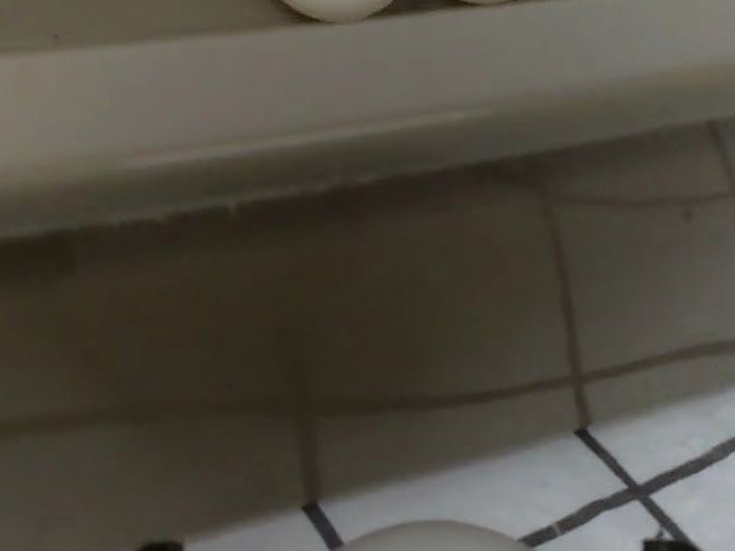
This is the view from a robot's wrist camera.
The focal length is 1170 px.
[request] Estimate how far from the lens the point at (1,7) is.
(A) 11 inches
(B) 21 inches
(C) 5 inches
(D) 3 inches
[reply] A
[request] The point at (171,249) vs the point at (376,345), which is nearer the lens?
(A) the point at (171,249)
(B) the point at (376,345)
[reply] A
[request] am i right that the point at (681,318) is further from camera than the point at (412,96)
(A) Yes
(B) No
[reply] A
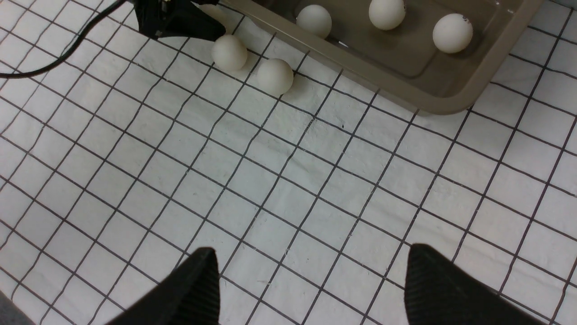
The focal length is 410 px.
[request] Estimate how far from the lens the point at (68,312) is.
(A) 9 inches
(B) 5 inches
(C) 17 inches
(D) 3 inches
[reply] C
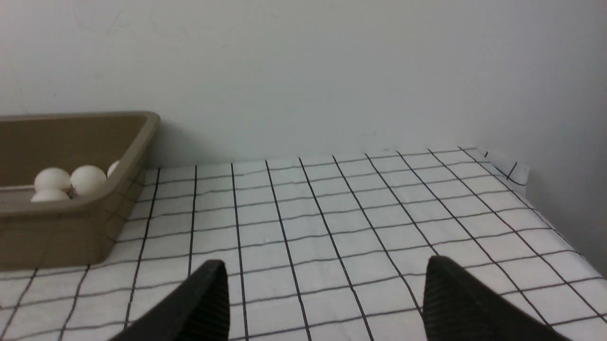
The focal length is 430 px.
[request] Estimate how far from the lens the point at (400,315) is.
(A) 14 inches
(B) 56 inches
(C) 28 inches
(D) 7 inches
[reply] A
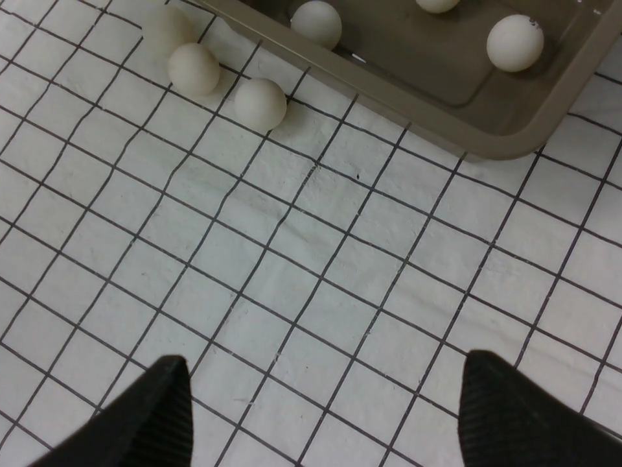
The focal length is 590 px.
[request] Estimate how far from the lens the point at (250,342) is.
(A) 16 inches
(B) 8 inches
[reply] A
